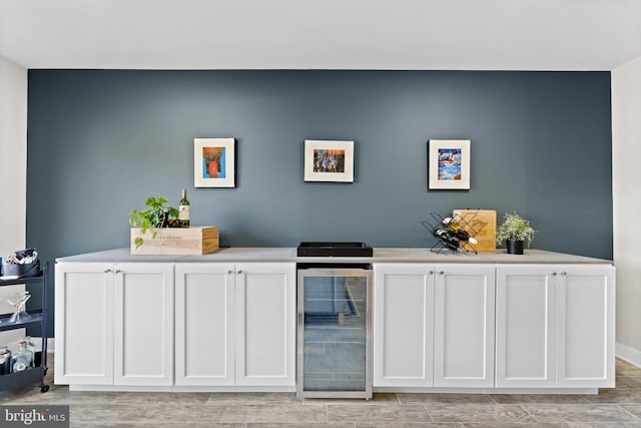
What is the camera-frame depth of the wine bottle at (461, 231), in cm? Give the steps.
Edge pixels: (449, 216), (471, 244)
True span across the line of sight ≈ 26.1 cm
Span in pixels = √((471 - 449)² + (244 - 216)²) = 36 px
Focal length ≈ 360 px
Depth = focal length · true span / span in pixels = 360 · 26.1 / 36 = 261.0 cm
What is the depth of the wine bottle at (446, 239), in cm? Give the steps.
Edge pixels: (436, 228), (457, 251)
True span across the line of sight ≈ 23.4 cm
Span in pixels = √((457 - 436)² + (251 - 228)²) = 31 px
Depth = focal length · true span / span in pixels = 360 · 23.4 / 31 = 271.7 cm
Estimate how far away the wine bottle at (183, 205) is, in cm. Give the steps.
Edge pixels: (184, 188), (184, 227)
True span across the line of sight ≈ 29.3 cm
Span in pixels = 227 - 188 = 39 px
Depth = focal length · true span / span in pixels = 360 · 29.3 / 39 = 270.5 cm
